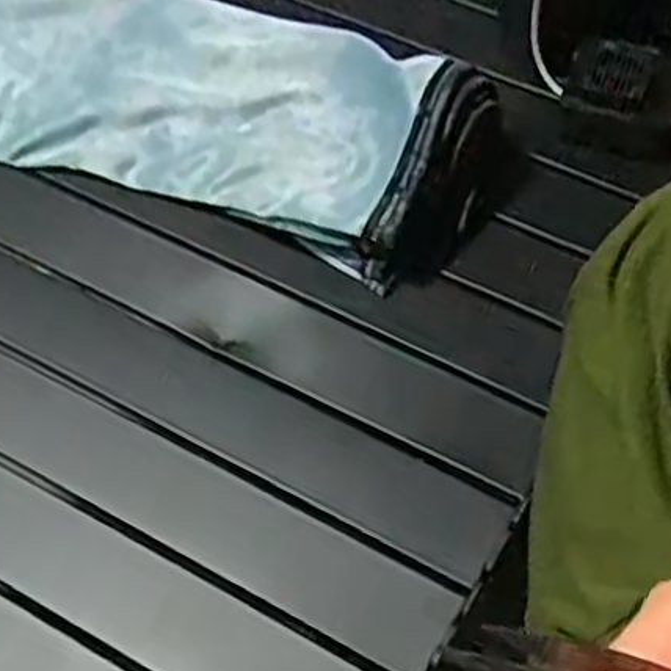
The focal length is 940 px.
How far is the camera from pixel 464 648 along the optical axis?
1.512ft

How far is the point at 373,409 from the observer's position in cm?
54.0

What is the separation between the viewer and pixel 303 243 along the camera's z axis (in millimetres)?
611

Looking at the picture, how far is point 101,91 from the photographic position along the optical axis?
68.0 cm

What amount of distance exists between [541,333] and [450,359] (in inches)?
2.28

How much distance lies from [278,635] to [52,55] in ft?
1.473

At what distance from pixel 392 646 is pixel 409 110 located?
31.5 cm

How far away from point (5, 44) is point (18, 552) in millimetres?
378

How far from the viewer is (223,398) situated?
0.569m

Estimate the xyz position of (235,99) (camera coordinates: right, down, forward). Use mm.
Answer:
(-62, -151, 650)

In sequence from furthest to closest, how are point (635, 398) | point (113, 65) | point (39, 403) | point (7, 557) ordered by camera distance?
point (113, 65), point (39, 403), point (7, 557), point (635, 398)

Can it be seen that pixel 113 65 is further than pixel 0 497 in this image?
Yes

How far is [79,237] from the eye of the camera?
0.642 metres

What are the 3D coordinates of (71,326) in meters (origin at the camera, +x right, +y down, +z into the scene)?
(-0.161, -0.002, 0.610)

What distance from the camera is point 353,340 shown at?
22.52 inches

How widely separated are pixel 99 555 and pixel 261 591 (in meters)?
0.089

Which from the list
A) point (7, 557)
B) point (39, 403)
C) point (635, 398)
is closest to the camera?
point (635, 398)

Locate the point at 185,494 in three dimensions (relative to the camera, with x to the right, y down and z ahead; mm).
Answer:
(-82, 90, 528)

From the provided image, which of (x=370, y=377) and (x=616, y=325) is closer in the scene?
(x=616, y=325)

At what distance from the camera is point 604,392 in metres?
0.422

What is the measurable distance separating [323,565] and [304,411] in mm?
97

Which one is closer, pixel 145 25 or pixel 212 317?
pixel 212 317

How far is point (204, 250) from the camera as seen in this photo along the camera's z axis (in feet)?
2.040
